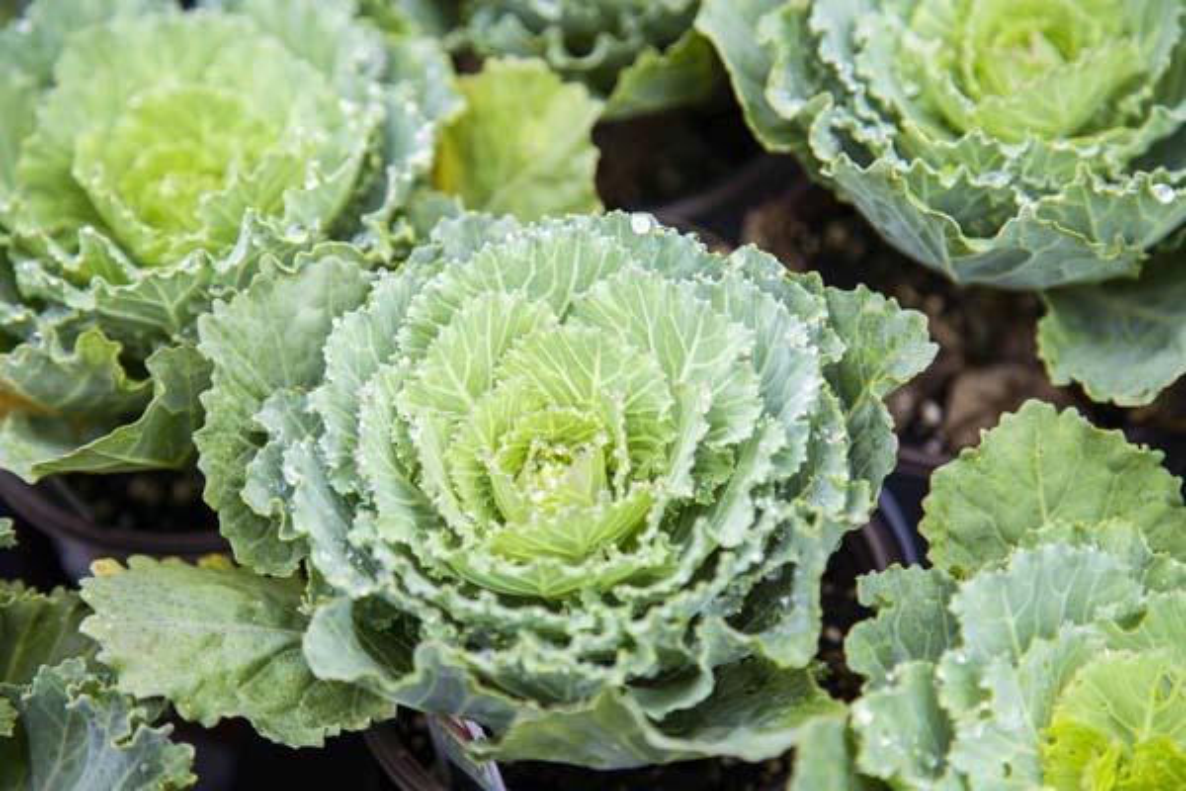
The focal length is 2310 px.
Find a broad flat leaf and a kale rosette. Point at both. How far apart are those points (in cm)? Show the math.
Broad flat leaf: at (692, 732), depth ≈ 71.2 cm
Kale rosette: at (530, 493), depth ≈ 70.8 cm
Offset in the image plane ≈ 8.9 cm
Depth offset = 71.2 - 70.8 = 0.4 cm
Distance = sqrt(offset in the image plane^2 + depth offset^2) = sqrt(8.9^2 + 0.4^2) = 8.9 cm
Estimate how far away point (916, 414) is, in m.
0.972
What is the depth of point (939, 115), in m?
0.851
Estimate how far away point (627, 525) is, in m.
0.706
